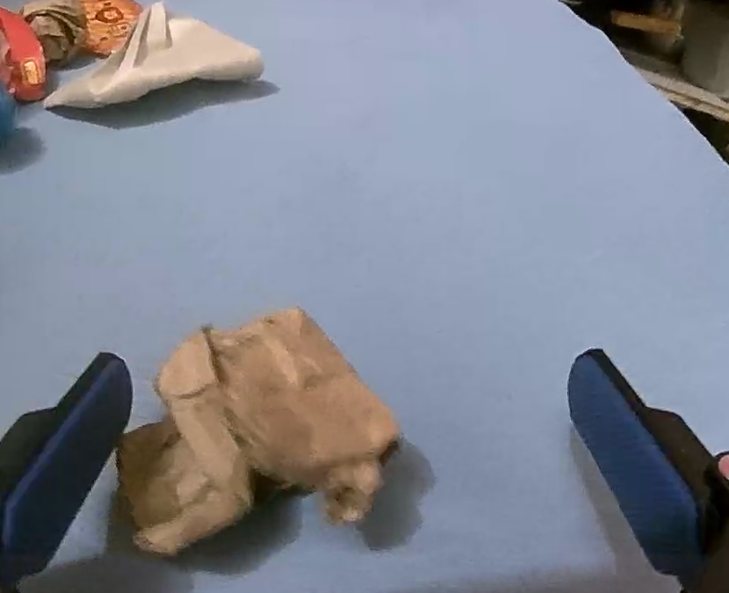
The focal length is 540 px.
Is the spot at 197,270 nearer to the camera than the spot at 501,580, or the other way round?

The spot at 501,580

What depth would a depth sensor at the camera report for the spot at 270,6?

~14.5 in

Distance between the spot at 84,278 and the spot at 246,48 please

~6.0 in

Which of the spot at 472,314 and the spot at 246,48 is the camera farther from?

The spot at 246,48

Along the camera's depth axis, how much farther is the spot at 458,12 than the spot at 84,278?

~9.2 in

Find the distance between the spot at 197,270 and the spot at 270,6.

~11.5 in

